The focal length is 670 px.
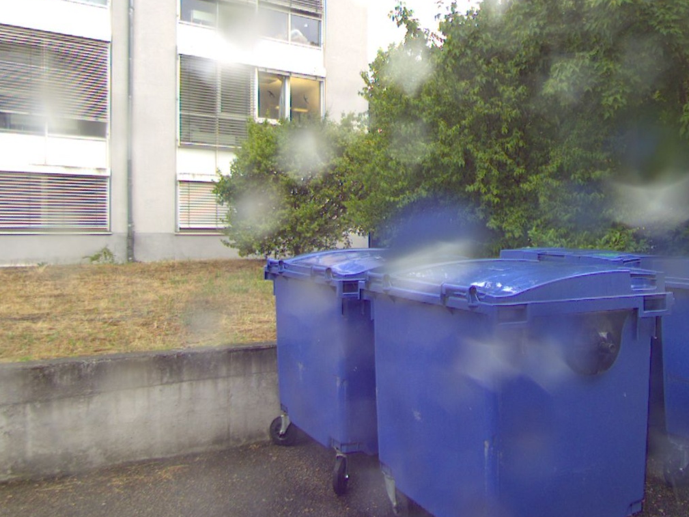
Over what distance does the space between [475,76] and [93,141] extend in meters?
10.9

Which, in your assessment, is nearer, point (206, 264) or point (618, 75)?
point (618, 75)

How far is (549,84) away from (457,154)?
7.62ft

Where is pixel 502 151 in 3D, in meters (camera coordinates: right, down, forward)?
(2.27, -1.47, 9.48)

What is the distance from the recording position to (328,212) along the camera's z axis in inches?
599

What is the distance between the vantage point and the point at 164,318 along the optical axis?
616cm

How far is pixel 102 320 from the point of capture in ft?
19.9

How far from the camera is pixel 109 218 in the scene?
16345mm

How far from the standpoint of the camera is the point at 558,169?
8.02 metres

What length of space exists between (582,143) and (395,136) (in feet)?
8.70

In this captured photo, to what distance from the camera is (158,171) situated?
55.6ft

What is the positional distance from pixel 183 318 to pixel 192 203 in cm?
1173

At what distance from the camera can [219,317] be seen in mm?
6161

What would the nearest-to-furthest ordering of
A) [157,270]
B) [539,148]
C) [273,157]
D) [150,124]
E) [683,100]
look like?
[683,100], [539,148], [157,270], [273,157], [150,124]

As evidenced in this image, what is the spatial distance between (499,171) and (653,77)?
2.31 metres

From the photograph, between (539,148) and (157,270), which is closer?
(539,148)

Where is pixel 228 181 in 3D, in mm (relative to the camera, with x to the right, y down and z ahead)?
(-2499, -1608, 14649)

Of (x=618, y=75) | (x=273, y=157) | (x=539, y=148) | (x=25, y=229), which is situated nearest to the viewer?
(x=618, y=75)

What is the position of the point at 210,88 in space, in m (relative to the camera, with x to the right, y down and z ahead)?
(-3.46, -4.25, 17.46)

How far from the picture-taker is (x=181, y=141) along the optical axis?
1726cm

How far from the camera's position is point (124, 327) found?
584 cm

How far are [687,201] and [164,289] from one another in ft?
21.6
